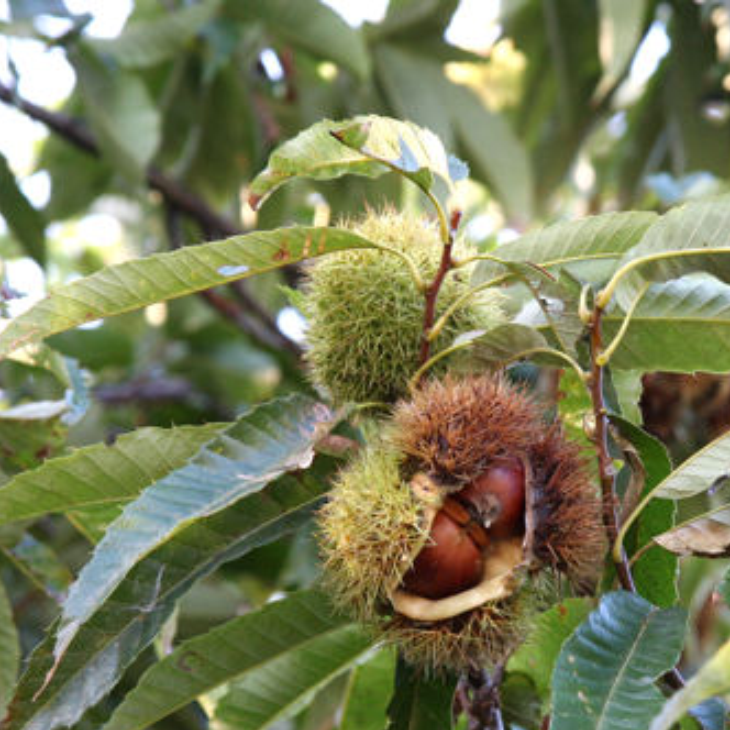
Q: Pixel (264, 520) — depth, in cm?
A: Somewhere near 48.9 cm.
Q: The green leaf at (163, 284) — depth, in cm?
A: Somewhere near 46.2 cm.
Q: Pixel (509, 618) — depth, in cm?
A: Somewhere near 45.0 cm.
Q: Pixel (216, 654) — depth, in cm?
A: Somewhere near 48.4 cm.
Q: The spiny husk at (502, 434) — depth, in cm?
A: Somewhere near 46.0 cm.
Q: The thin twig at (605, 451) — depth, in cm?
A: Somewhere near 45.8 cm.
